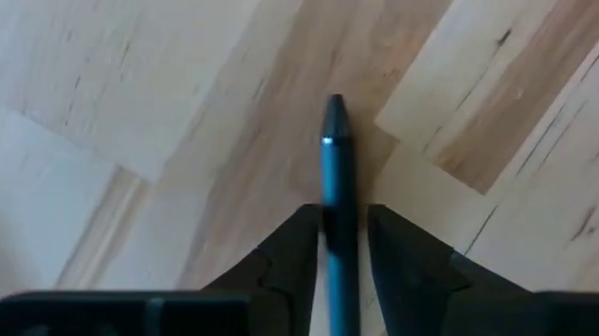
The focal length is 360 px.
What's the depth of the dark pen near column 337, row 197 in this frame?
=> It's roughly 3.8 in from the lens.
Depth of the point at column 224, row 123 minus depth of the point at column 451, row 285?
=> Close to 1.5 in.
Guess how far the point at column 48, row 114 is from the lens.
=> About 3.7 in.
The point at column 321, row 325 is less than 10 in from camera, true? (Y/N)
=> Y.
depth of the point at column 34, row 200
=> Around 3.9 in.
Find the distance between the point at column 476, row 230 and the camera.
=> Its depth is about 4.3 in.
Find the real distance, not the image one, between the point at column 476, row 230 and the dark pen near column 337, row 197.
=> Around 1.9 in.
